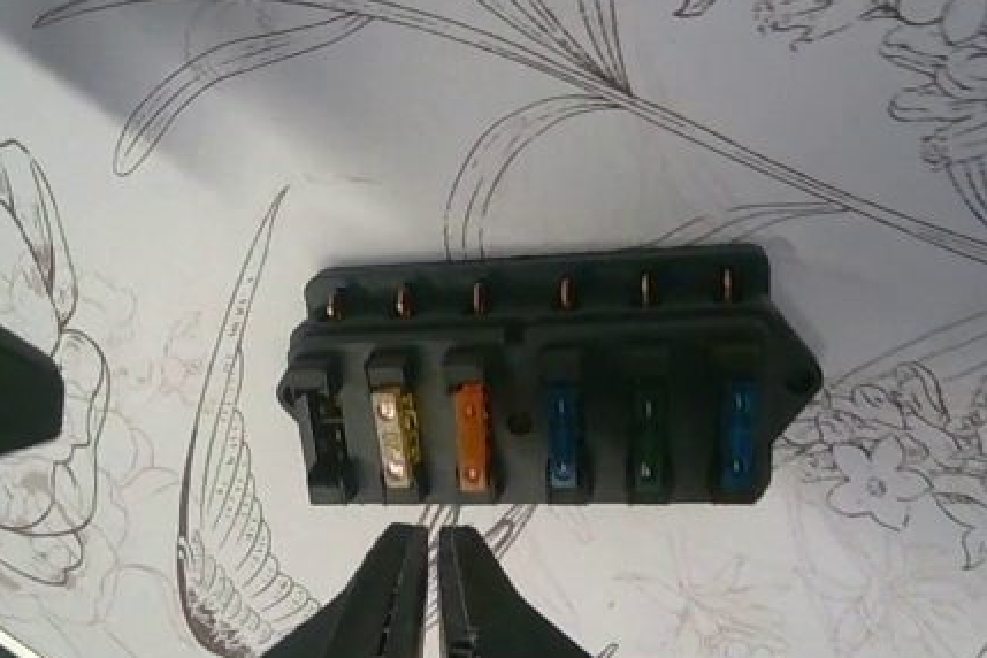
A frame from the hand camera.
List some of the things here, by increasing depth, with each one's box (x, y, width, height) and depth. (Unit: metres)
1. blue blade fuse: [720, 380, 37, 115], 0.158 m
2. black fuse box: [278, 246, 543, 258], 0.158 m
3. blue blade fuse: [545, 384, 37, 106], 0.160 m
4. green blade fuse: [628, 382, 39, 115], 0.162 m
5. yellow blade fuse: [456, 382, 36, 110], 0.166 m
6. yellow blade fuse: [370, 387, 51, 103], 0.168 m

